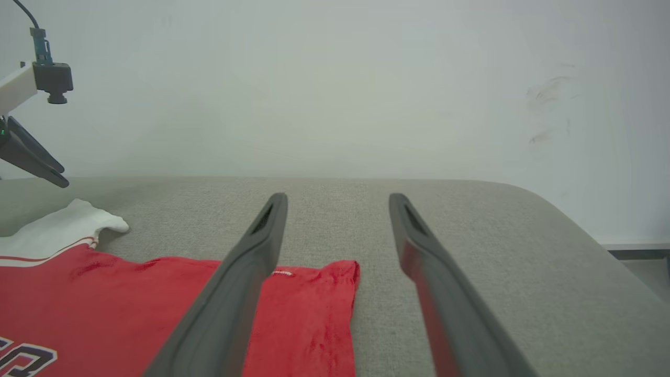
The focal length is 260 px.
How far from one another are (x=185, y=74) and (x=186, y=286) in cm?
45.1

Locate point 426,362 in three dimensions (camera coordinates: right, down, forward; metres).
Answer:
(0.067, 0.126, 0.181)

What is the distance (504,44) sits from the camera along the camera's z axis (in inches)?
17.64

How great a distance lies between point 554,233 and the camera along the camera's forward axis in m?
0.30

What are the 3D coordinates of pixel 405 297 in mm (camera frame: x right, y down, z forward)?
(64, 98, 224)

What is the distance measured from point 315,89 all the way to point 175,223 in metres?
0.34

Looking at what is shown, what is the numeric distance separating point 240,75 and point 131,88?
24.6 cm

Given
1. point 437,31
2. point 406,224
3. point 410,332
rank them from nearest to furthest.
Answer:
1. point 406,224
2. point 410,332
3. point 437,31

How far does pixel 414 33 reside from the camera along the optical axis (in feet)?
1.47

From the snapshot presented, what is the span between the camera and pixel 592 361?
7.01 inches

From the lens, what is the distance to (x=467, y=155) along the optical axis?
0.56 metres

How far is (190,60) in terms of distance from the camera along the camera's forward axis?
1.623 ft

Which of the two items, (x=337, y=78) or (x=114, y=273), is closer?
(x=114, y=273)

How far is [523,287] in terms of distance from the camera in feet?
0.77

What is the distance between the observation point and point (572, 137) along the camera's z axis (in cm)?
52.1

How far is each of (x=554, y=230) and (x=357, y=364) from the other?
0.972ft

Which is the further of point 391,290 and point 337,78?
point 337,78

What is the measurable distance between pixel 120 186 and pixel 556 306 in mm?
594

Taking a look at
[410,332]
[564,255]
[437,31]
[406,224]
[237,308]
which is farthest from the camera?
[437,31]

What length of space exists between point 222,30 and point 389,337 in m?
0.55

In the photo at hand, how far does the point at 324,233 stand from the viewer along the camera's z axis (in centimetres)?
29.5

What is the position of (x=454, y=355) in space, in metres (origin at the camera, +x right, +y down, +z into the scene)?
(0.027, 0.038, 0.057)

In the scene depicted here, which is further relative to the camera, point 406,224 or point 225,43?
point 225,43
